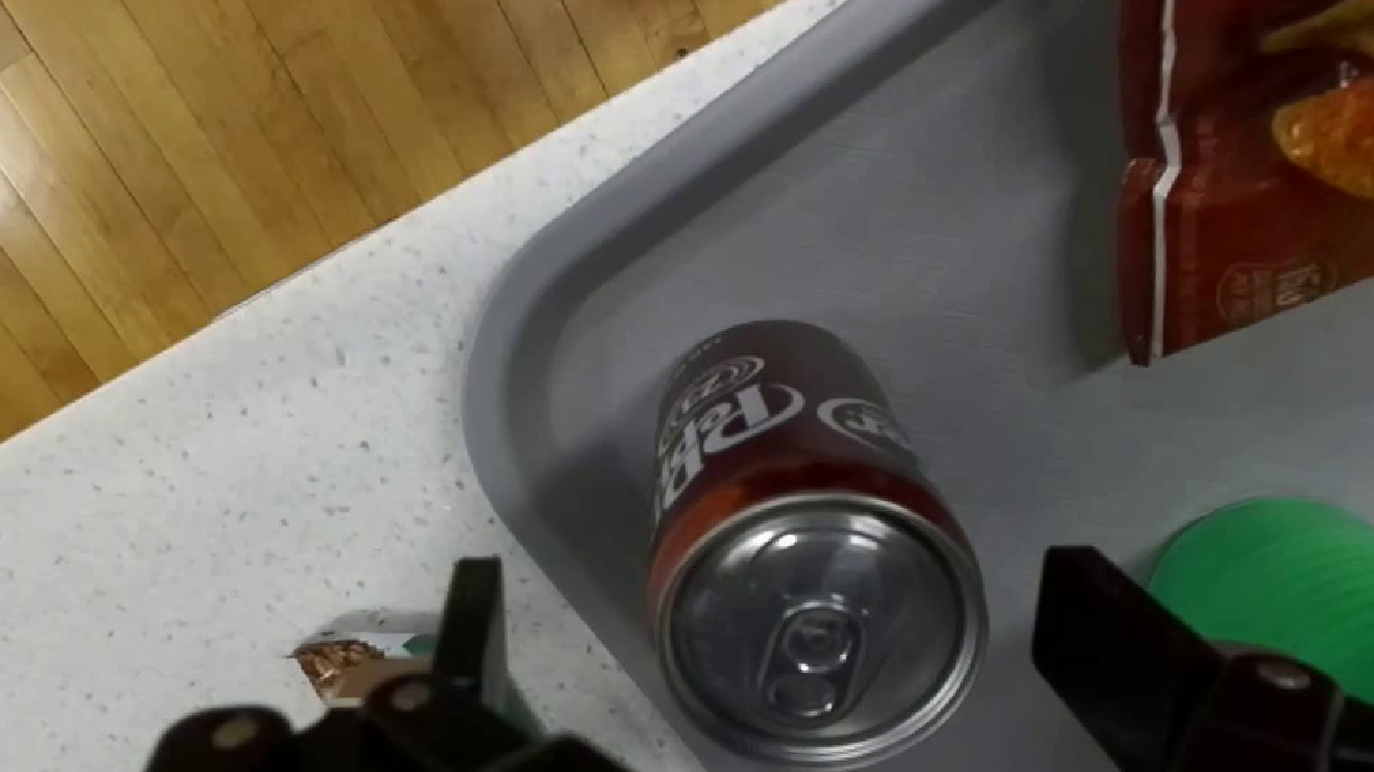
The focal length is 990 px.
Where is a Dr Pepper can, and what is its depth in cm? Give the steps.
Position in the image: (815, 576)
Edges: (654, 630), (924, 476)
Size in pixels = √((924 − 654)² + (630 − 476)²) = 311 px
True size ≈ 5.2 cm
Distance = focal length × true size / size in pixels = 990 × 5.2 / 311 = 16.6 cm
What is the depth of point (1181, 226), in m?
0.204
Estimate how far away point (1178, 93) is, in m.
0.191
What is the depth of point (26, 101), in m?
1.090
